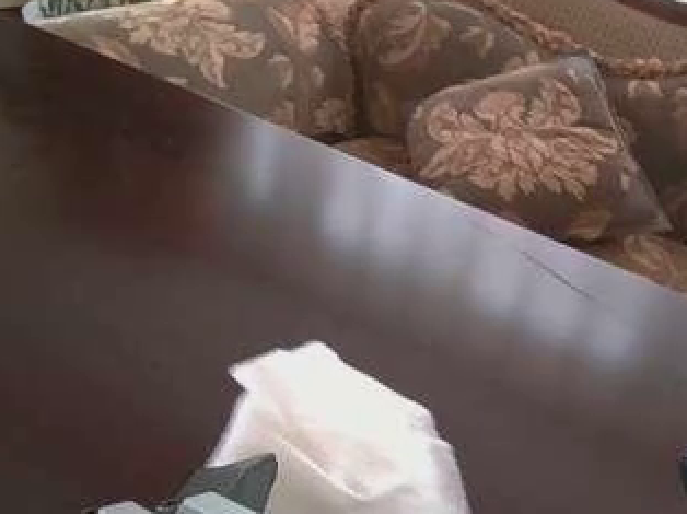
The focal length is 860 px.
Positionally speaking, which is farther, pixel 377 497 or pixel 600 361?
pixel 600 361

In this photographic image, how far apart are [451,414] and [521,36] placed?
1255 mm

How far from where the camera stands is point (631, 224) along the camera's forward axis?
1.23 metres

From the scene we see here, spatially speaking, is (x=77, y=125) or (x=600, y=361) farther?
(x=77, y=125)

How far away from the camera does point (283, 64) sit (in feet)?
4.68

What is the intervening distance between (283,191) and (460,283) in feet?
0.35

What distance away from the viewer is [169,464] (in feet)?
0.89

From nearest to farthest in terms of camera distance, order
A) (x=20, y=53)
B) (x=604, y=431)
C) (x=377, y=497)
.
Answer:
(x=377, y=497)
(x=604, y=431)
(x=20, y=53)

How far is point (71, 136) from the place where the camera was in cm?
45.4

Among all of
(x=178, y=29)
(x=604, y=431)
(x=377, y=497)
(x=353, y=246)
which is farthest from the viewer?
(x=178, y=29)

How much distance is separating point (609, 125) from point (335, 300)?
1.05 metres

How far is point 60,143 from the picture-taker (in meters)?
0.45

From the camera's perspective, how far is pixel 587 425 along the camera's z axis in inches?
12.16

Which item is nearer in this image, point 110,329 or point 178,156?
point 110,329

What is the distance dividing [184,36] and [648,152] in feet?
2.43

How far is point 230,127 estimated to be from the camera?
0.49m

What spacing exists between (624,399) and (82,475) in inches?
7.77

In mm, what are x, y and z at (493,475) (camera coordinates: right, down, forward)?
(50, 73, 281)

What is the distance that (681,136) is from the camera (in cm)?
132.4

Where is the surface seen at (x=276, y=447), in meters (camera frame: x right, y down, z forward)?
(-0.018, 0.053, 0.238)

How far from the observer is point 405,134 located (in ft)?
4.87

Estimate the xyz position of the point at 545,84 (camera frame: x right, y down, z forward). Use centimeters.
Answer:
(32.2, -27.5, 133.7)

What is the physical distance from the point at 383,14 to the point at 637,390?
1.28 m
